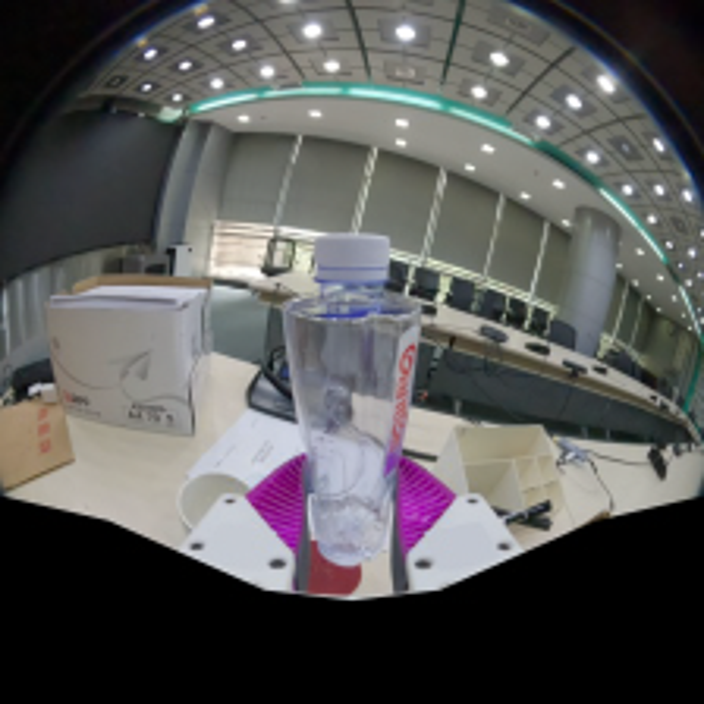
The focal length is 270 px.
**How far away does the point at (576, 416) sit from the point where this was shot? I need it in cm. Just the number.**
215.2

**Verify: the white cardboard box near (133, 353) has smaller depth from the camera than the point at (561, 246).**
Yes.

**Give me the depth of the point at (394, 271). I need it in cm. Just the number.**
458.3

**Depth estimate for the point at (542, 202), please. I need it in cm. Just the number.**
365.9

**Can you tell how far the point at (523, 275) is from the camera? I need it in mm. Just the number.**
4983

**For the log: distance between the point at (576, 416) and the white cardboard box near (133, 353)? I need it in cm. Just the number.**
338.0

